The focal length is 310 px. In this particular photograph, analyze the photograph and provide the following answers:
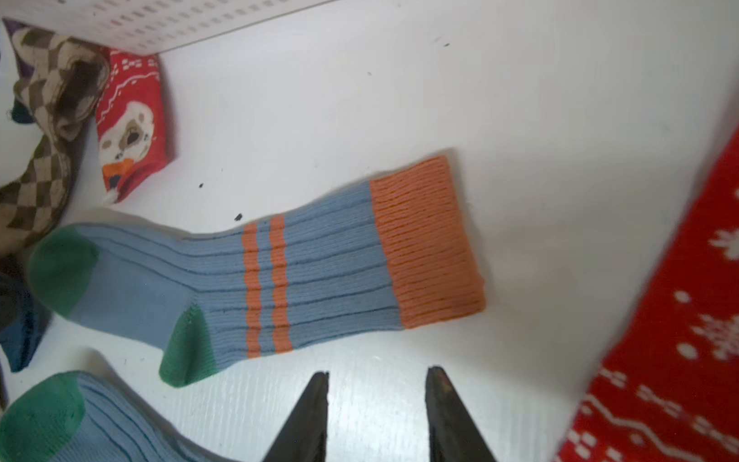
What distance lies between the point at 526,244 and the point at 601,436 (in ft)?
0.23

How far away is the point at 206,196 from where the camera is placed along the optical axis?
0.20 metres

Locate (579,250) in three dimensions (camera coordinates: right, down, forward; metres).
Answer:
(0.089, 0.008, 0.131)

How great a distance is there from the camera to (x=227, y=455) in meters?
0.18

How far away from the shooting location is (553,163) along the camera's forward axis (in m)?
0.14

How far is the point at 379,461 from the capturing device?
0.15 metres

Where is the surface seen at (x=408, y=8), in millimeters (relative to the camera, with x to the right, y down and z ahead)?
(22, -117, 168)

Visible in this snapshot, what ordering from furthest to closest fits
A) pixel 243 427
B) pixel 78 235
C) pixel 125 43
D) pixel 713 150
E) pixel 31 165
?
pixel 31 165 → pixel 78 235 → pixel 125 43 → pixel 243 427 → pixel 713 150

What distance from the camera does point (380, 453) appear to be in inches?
5.94

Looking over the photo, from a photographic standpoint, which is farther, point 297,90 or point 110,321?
point 110,321

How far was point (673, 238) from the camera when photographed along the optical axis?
0.399ft

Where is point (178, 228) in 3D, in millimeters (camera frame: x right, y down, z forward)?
(-132, -2, 208)

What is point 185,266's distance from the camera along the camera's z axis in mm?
196

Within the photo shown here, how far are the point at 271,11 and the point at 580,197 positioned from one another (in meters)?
0.20

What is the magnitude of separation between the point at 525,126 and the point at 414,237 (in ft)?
0.23

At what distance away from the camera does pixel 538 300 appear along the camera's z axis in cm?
13.4

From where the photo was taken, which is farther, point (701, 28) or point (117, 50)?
point (117, 50)

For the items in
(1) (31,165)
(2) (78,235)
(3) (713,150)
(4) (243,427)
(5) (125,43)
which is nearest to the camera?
(3) (713,150)

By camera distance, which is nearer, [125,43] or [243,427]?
[243,427]

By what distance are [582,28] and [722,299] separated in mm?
116

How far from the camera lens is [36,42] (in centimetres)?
23.5

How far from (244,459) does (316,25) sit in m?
0.24

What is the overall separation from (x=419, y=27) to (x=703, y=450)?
0.664 feet
